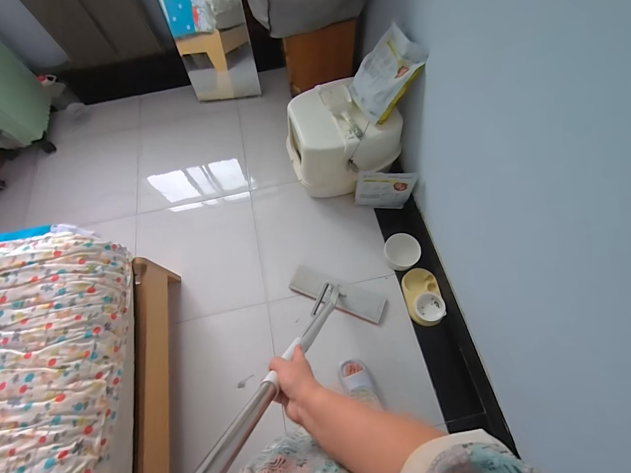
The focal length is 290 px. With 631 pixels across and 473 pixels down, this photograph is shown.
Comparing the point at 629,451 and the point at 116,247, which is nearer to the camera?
the point at 629,451

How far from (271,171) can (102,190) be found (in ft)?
3.34

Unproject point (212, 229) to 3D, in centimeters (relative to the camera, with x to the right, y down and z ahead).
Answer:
(-57.7, -3.9, 163.7)

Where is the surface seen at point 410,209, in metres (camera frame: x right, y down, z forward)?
(0.472, -0.136, 1.447)

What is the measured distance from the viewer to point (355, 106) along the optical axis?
4.135 ft

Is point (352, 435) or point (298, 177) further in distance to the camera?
point (298, 177)

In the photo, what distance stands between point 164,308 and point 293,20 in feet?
4.56

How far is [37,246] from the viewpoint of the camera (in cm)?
83.9

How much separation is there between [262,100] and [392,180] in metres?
1.06

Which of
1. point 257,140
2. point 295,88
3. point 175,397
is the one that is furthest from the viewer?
point 257,140

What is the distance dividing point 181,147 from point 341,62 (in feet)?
3.58

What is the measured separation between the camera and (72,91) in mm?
1758

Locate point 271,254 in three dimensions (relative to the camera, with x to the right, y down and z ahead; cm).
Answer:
(-22.3, 9.0, 147.5)

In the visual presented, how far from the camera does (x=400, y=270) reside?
135.5 centimetres

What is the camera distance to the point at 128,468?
858mm

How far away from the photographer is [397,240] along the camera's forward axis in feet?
4.46

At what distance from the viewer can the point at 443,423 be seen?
114.1 cm

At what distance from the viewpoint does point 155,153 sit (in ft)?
5.75

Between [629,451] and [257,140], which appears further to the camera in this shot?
[257,140]

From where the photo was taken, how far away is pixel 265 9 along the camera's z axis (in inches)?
48.97

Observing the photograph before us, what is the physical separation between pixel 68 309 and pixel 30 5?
1.73 m

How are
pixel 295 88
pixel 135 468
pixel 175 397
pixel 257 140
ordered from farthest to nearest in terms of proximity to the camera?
pixel 257 140
pixel 295 88
pixel 175 397
pixel 135 468

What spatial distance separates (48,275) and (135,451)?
582 millimetres
